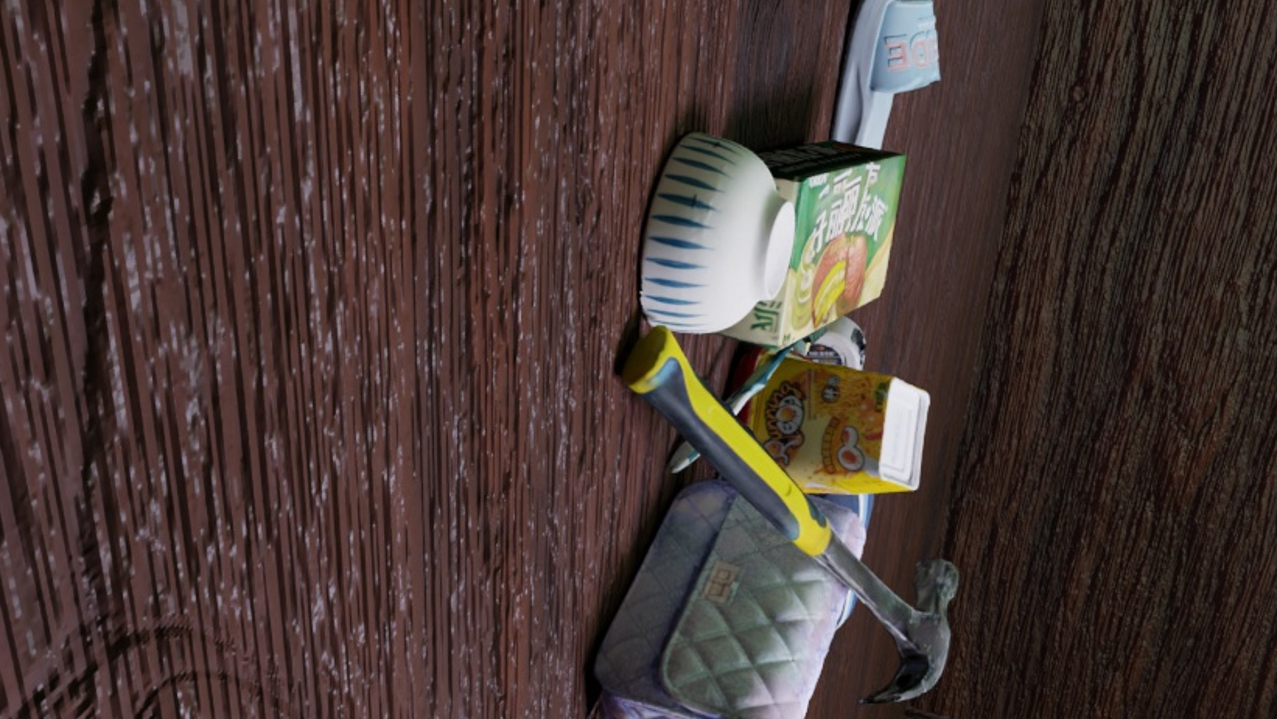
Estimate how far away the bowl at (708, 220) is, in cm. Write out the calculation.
Edge pixels: (708, 134), (708, 333)
Real size ≈ 11.6 cm
Size in pixels = 333 − 134 = 199 px
Focal length ≈ 1430 px
Depth = focal length × real size / size in pixels = 1430 × 11.6 / 199 = 83.4 cm
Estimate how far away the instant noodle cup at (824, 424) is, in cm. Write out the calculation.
Edge pixels: (742, 421), (927, 421)
Real size ≈ 13.7 cm
Size in pixels = 927 − 742 = 185 px
Depth = focal length × real size / size in pixels = 1430 × 13.7 / 185 = 105.9 cm
